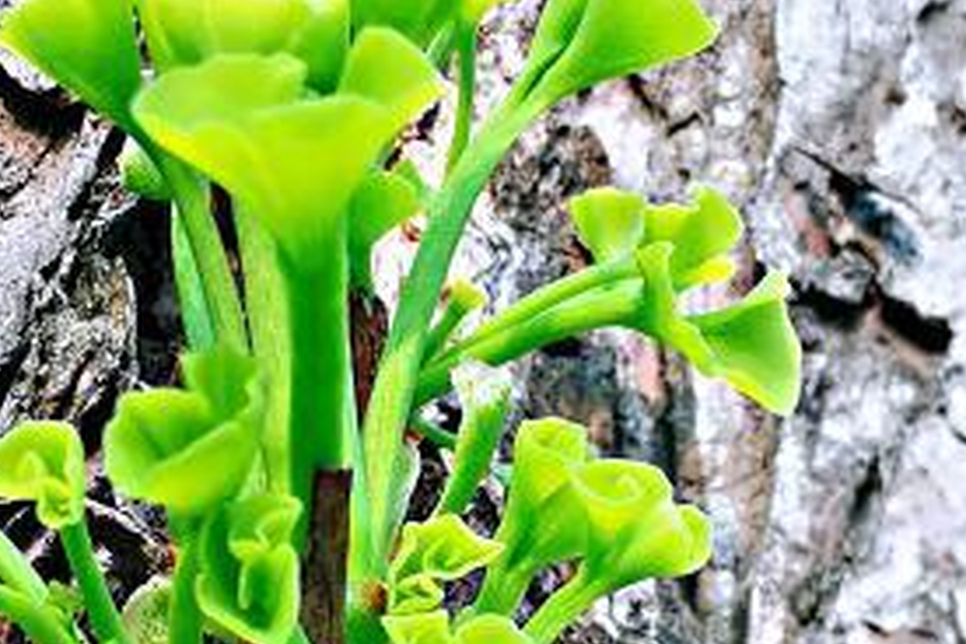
Any idea how wide the light green new leaf at (x=288, y=131) is? 16 millimetres.
Give me the longest visible dimension of the green stem at (x=414, y=330). 37 millimetres.
Can you tell how far the green stem at (x=414, y=330) is from the camera? 234 millimetres.
What's the length of the vector from the light green new leaf at (x=288, y=131) to the single sprout on bark at (x=327, y=365)? 27 millimetres.
